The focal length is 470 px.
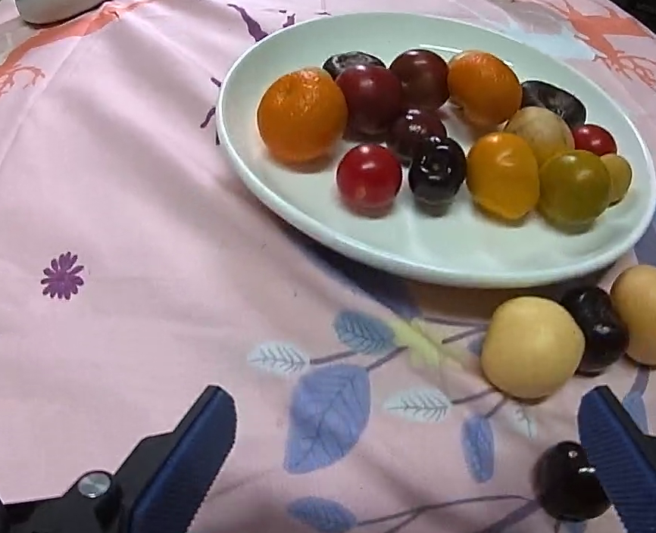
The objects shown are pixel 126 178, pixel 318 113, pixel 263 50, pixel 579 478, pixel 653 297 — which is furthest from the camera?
pixel 263 50

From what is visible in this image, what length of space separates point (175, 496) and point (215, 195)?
166 mm

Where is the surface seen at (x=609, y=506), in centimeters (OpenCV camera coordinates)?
(9.7, 8.8, 12.8)

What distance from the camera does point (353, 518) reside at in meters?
0.141

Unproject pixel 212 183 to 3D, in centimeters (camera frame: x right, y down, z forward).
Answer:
(-6.0, -4.2, 23.2)

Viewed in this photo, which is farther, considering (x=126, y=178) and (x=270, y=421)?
(x=126, y=178)

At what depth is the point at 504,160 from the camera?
202 millimetres

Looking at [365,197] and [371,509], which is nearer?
[371,509]

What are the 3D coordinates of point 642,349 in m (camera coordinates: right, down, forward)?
(0.131, 0.036, 0.162)

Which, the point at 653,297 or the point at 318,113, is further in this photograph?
the point at 318,113

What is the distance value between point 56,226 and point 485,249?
0.222 m

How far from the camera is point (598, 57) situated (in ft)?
1.201

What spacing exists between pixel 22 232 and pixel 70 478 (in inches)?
5.47

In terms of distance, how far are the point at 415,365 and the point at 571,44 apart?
0.388 meters

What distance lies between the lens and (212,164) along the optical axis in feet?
0.802

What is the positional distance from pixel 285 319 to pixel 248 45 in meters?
0.256

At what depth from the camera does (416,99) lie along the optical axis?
0.847 ft

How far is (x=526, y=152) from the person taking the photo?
0.204m

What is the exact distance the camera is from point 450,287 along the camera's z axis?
0.202 meters

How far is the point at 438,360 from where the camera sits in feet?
0.563

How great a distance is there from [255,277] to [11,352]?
0.123 metres

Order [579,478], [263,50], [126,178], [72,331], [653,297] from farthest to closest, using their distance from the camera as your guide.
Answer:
[263,50]
[126,178]
[72,331]
[653,297]
[579,478]

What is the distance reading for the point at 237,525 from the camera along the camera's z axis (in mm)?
140
